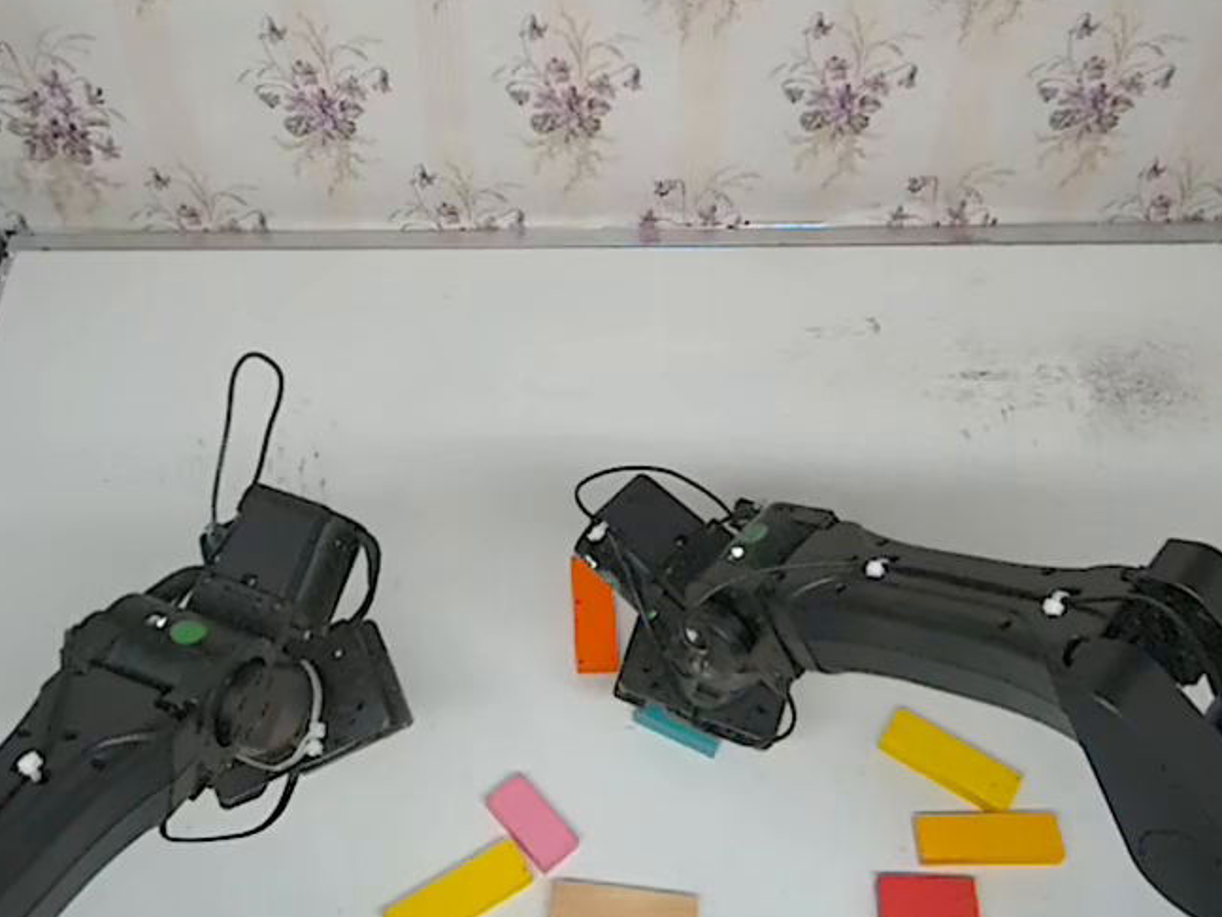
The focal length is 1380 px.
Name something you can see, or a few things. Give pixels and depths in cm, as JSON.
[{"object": "natural wood block", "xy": [598, 912], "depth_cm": 85.6}, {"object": "red wooden block", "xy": [945, 899], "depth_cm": 85.5}, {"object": "yellow wooden block", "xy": [917, 744], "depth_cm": 91.0}, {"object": "amber yellow wooden block", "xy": [938, 834], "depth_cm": 88.8}]
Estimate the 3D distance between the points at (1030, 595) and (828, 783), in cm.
38.7
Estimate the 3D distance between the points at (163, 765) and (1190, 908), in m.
0.41
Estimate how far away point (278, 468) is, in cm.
107.4
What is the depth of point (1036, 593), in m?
0.56
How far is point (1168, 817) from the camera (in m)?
0.51
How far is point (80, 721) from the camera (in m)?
0.54
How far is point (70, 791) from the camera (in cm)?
51.5
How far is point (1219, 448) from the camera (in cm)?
110.4
